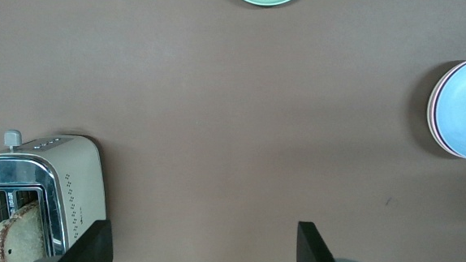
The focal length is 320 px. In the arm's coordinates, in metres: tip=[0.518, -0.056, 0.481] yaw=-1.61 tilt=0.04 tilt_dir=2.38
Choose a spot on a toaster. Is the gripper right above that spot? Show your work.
Toaster: at (54, 171)
Spot straight below the gripper: (225, 125)
Gap right in the picture ≈ -0.266 m
Gap up in the picture ≈ -0.048 m
Picture right, in the arm's axes = (cos(yaw), sin(yaw)) = (cos(-1.61), sin(-1.61)) = (-0.039, -0.999)
Picture up, in the arm's axes = (-sin(yaw), cos(yaw)) = (0.999, -0.039)
Move = gap right * picture right + gap up * picture up = -0.266 * (-0.039, -0.999) + (-0.048) * (0.999, -0.039) = (-0.038, 0.268) m
Target = tip + move = (0.518, -0.056) + (-0.038, 0.268) = (0.480, 0.212) m
Length of the move = sqrt((-0.038)^2 + 0.268^2) = 0.271 m
Lined up (within 0.02 m)? 0.271 >= 0.02, so no
